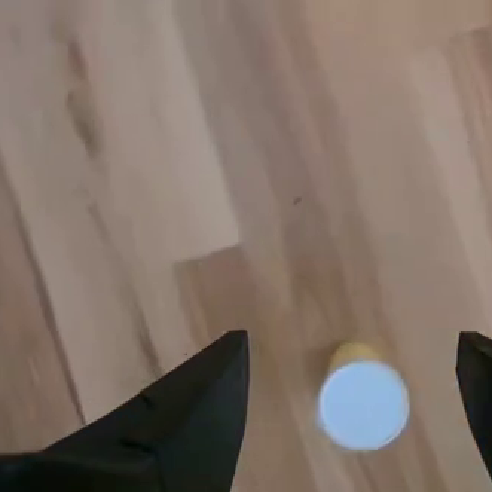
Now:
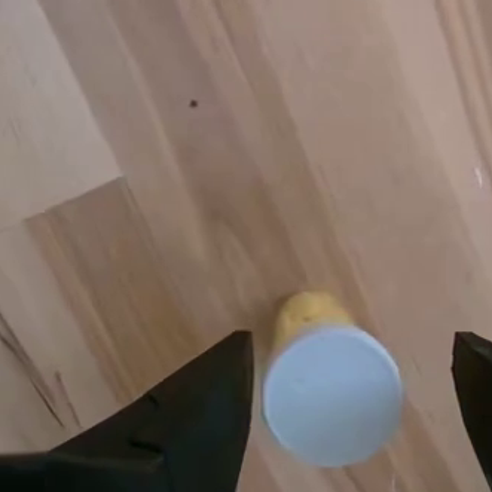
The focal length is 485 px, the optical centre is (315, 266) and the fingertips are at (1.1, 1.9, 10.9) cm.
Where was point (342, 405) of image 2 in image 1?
[373, 406]
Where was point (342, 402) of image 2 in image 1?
[373, 404]
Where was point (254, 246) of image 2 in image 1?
[325, 304]
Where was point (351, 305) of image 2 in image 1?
[389, 356]
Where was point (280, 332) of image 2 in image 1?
[331, 364]
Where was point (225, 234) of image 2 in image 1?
[305, 294]
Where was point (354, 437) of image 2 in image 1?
[378, 429]
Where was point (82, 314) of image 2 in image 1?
[200, 340]
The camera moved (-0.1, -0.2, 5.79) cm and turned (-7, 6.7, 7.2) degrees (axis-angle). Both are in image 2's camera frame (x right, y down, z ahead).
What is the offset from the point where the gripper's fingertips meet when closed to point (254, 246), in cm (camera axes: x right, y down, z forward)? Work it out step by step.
In image 1: (325, 304)
Lens distortion: small
With the camera's turn undone = (325, 304) rotated by (7, -6.7, -7.2) degrees = (269, 247)
Disparity in x = 269 - 254 = 15 px
Pixels from centre = 269 - 315 = -46 px
Depth = (focal length * move right - pixels from centre * move ahead) / disparity = (485 * (-0.1) - (-46) * 5.79) / 15 = (-48.5 - (-266.34)) / 15 = 217.84 / 15 = 14.5 cm
Right of the camera = (x - centre x) * depth / focal length = (254 - 315) * 14.5 / 485 = -1.8 cm
Down from the camera = (y - centre y) * depth / focal length = (246 - 266) * 14.5 / 485 = -0.6 cm
From the fingertips = (right, down, depth) - fingertips = (-1.8, -0.6, 14.5) - (1.1, 1.9, 10.9) = (-2.9, -2.5, 3.6) cm
Between the fingers? no
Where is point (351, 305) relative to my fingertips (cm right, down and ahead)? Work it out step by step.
In image 1: (389, 356)
Lens distortion: small
With the camera's turn undone = (389, 356) rotated by (7, -6.7, -7.2) degrees = (338, 289)
Disparity in y = 289 - 305 = -16 px
Pixels from centre = 289 - 266 = 23 px
Depth = (focal length * move down - pixels from centre * move ahead) / disparity = (485 * (-0.2) - 23 * 5.79) / (-16) = (-97 - 133.17) / (-16) = -230.17 / (-16) = 14.4 cm
Right of the camera = (x - centre x) * depth / focal length = (351 - 315) * 14.4 / 485 = 1.1 cm
Down from the camera = (y - centre y) * depth / focal length = (305 - 266) * 14.4 / 485 = 1.2 cm
From the fingertips = (right, down, depth) - fingertips = (1.1, 1.2, 14.4) - (1.1, 1.9, 10.9) = (0.0, -0.7, 3.5) cm
Between the fingers? no
